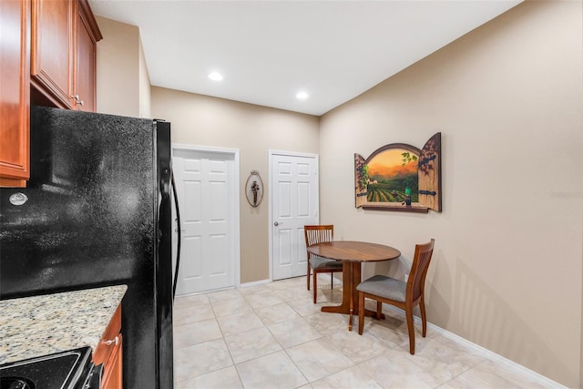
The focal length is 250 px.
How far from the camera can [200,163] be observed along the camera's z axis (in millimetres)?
3471

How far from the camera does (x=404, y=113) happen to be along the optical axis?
281 cm

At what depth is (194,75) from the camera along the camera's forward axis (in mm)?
2922

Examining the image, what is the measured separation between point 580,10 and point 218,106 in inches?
138

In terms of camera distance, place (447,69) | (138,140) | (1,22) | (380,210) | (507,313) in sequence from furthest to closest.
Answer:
1. (380,210)
2. (447,69)
3. (507,313)
4. (138,140)
5. (1,22)

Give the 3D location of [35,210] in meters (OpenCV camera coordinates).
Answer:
(-1.19, 0.08, 1.15)

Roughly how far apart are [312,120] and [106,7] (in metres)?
2.99

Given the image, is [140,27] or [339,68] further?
[339,68]

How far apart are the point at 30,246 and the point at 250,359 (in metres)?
1.67

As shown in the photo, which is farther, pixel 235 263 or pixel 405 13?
pixel 235 263

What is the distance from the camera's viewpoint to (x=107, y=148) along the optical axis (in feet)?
4.15

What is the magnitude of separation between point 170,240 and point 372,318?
230cm

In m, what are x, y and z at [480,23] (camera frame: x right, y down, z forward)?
(1.59, -1.44, 2.09)

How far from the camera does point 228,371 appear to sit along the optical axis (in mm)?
1904

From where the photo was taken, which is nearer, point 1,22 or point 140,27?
point 1,22

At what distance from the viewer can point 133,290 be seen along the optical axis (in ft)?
4.21

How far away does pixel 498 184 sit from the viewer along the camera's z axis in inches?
79.9

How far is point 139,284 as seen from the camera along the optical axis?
4.24 feet

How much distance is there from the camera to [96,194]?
1244 millimetres

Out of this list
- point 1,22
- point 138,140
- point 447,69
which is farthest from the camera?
point 447,69

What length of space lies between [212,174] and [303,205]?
1530mm

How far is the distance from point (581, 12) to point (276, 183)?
3.29m

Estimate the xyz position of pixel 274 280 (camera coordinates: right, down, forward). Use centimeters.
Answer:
(-26, 133, 387)
